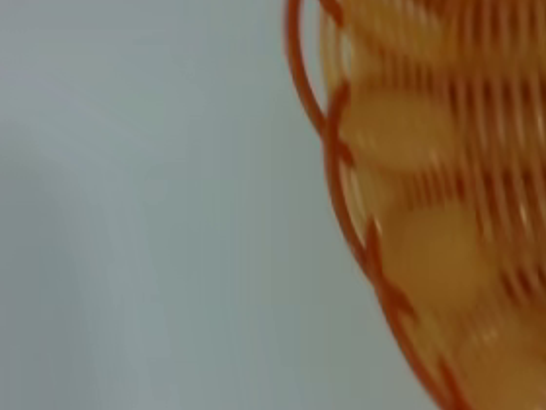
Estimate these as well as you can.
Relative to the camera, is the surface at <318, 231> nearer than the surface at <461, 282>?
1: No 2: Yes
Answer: 1
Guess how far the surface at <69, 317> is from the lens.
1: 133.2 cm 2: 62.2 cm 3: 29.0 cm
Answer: 3
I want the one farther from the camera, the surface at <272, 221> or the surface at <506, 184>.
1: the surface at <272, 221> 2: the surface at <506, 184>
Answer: 1
